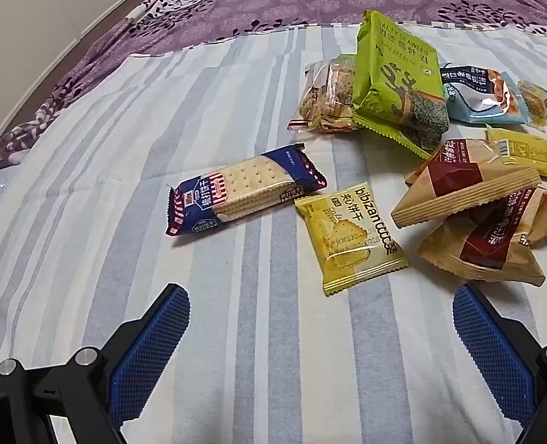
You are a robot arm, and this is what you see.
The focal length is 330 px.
Please verify whether the lens is less than 0.11 meters from the yellow biscuit pack at 351,240.
=> no
How much distance separates the camera from the blue cracker pack? Use a full sentence.
=> The distance between the lens and the blue cracker pack is 0.24 meters.
Check whether the camera can see a striped bed sheet.
=> yes
